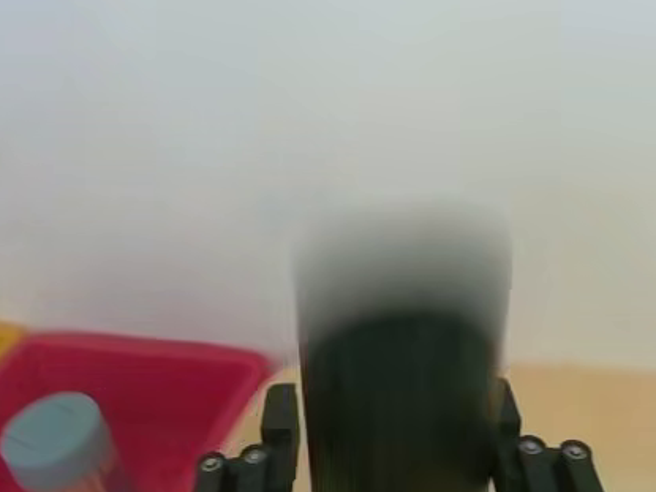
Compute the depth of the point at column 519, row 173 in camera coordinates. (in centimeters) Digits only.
27.5
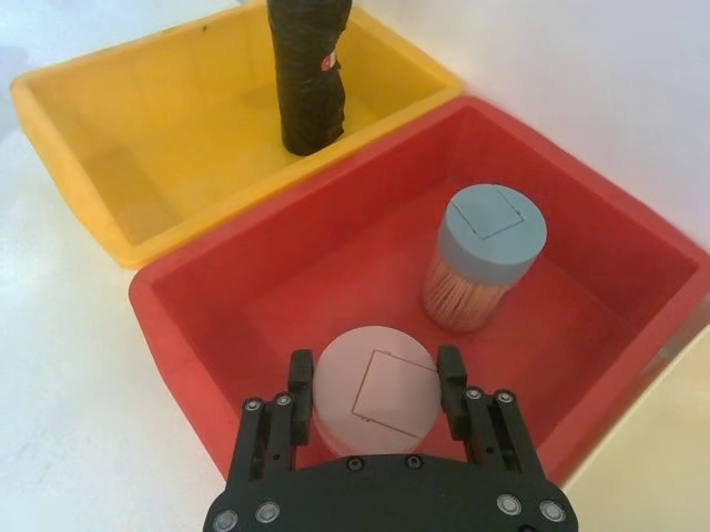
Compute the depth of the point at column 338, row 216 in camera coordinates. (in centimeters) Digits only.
26.8
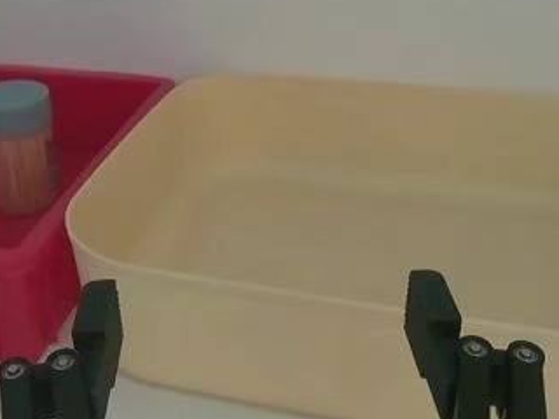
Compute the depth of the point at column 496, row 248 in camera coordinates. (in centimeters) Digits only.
45.2
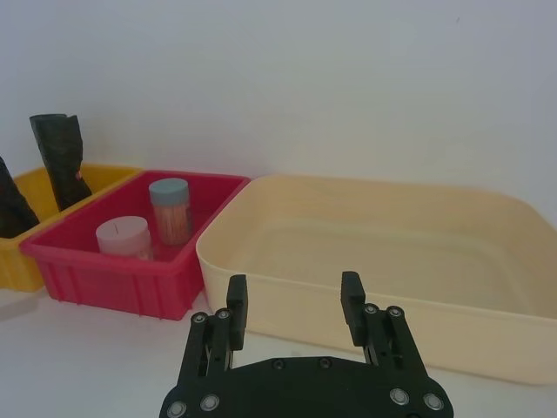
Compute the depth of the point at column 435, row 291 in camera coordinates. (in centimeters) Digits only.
39.4
